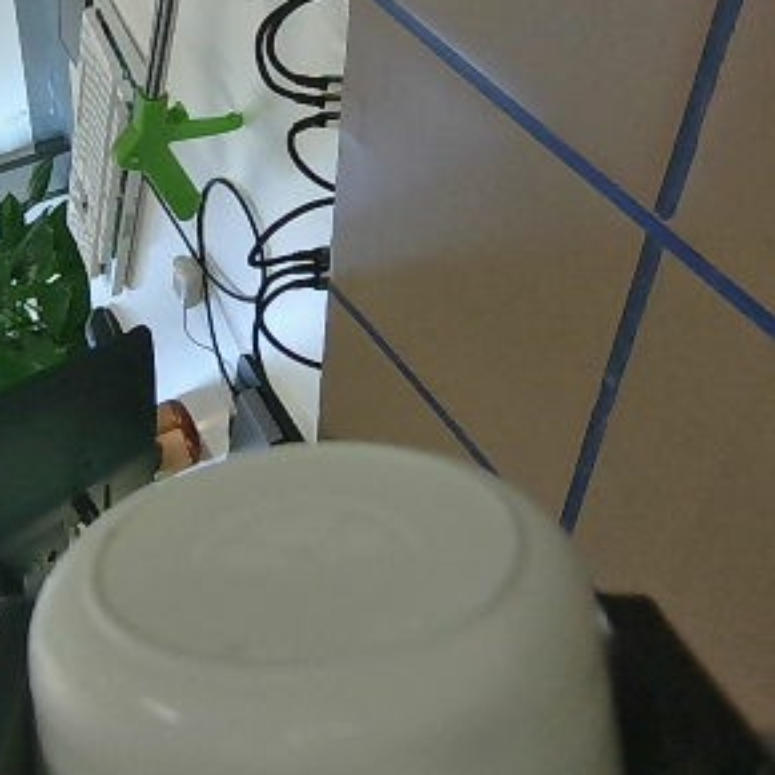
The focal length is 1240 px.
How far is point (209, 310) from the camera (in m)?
1.290
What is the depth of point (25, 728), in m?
0.129
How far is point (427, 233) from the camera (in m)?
0.703
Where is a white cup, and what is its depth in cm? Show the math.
Position in the image: (304, 645)
Edges: (30, 644), (603, 644)
Size in pixels = 603 - 30 = 573 px
Physical size ≈ 5.6 cm
Depth = focal length * physical size / size in pixels = 1240 * 5.6 / 573 = 12.1 cm
